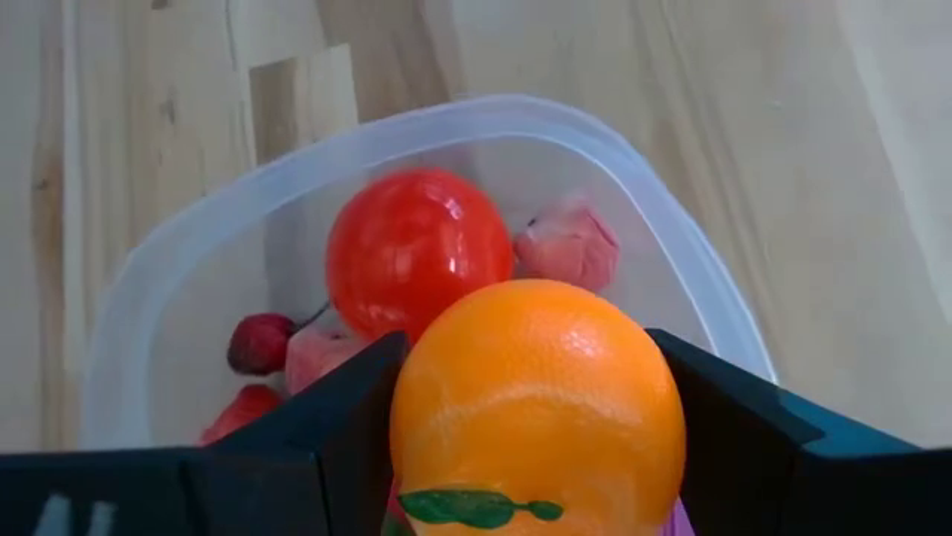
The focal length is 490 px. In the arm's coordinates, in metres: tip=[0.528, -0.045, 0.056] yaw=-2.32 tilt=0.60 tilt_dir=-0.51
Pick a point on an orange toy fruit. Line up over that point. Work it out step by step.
Orange toy fruit: at (536, 402)
Going straight down, the gripper lands at: (531, 353)
Error right in the picture ≈ 0.003 m
Error up in the picture ≈ -0.009 m
Picture right, in the arm's axes = (cos(yaw), sin(yaw)) = (cos(-2.32), sin(-2.32)) = (-0.681, -0.732)
Picture up, in the arm's axes = (-sin(yaw), cos(yaw)) = (0.732, -0.681)
Move = error right * picture right + error up * picture up = 0.003 * (-0.681, -0.732) + (-0.009) * (0.732, -0.681) = (-0.009, 0.004) m
Goal = tip + move = (0.528, -0.045) + (-0.009, 0.004) = (0.519, -0.041) m
Distance to move = sqrt((-0.009)^2 + 0.004^2) = 0.010 m
Lined up already (within 0.02 m)? 0.010 < 0.02, so yes
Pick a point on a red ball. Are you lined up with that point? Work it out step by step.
Red ball: at (418, 246)
Going straight down, the gripper lands at: (531, 353)
Error right in the picture ≈ -0.029 m
Error up in the picture ≈ 0.027 m
Picture right, in the arm's axes = (cos(yaw), sin(yaw)) = (cos(-2.32), sin(-2.32)) = (-0.681, -0.732)
Picture up, in the arm's axes = (-sin(yaw), cos(yaw)) = (0.732, -0.681)
Move = error right * picture right + error up * picture up = -0.029 * (-0.681, -0.732) + 0.027 * (0.732, -0.681) = (0.040, 0.003) m
Goal = tip + move = (0.528, -0.045) + (0.040, 0.003) = (0.568, -0.042) m
Distance to move = sqrt(0.040^2 + 0.003^2) = 0.040 m
Lined up (within 0.02 m)? 0.040 >= 0.02, so no
